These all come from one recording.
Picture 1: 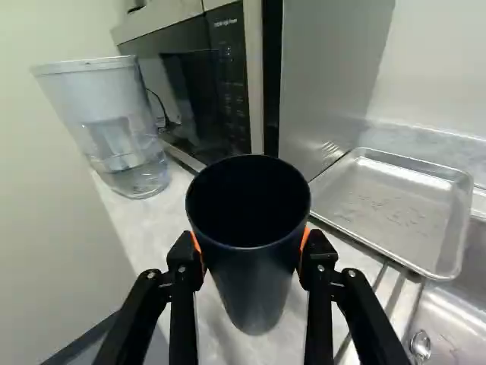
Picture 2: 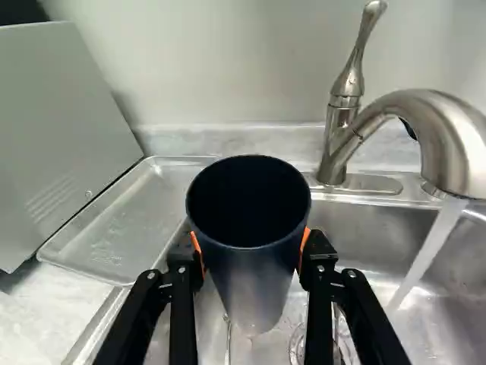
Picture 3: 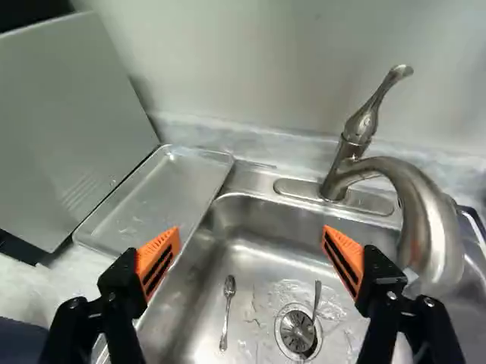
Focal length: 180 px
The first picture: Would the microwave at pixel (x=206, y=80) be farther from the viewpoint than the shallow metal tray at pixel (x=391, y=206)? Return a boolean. false
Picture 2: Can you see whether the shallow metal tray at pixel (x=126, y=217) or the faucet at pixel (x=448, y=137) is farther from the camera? the shallow metal tray
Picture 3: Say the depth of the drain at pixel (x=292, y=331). about 43.8 cm
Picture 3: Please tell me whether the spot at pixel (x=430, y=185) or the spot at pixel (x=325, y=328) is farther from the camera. the spot at pixel (x=325, y=328)
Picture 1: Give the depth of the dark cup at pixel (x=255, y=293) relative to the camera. about 12.1 cm
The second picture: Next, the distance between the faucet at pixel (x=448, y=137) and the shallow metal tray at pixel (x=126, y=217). about 47.7 cm
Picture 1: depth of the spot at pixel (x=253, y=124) about 22.2 cm
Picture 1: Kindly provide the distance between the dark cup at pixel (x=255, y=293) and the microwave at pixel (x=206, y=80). about 26.7 cm
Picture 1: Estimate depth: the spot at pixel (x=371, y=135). about 48.7 cm
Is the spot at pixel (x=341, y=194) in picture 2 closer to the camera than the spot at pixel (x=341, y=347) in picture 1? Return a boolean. false
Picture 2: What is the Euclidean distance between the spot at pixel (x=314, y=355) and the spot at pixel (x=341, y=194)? about 32.1 cm
